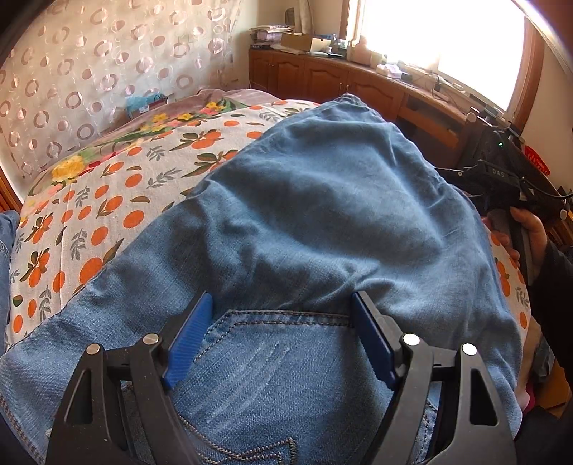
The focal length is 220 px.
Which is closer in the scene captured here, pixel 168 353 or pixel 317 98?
pixel 168 353

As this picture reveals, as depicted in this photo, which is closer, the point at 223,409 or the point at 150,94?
the point at 223,409

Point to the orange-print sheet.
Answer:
[90, 215]

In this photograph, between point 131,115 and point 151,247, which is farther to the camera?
point 131,115

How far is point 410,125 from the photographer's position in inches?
39.83

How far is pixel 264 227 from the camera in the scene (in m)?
0.141

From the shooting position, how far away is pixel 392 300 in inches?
4.26

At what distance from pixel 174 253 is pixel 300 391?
0.342 ft

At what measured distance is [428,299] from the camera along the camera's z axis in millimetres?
104

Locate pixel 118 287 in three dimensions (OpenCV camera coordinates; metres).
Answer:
(-0.101, 0.028, 0.109)

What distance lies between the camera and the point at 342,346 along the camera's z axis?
0.101m

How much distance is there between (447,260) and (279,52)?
1.967 m

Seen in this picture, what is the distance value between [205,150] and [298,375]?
241 millimetres

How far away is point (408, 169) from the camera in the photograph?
0.626 feet

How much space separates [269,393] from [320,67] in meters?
1.718

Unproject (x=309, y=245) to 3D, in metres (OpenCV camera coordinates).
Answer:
(0.017, 0.002, 0.135)

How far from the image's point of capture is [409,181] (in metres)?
0.182

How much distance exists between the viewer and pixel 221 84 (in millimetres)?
1624
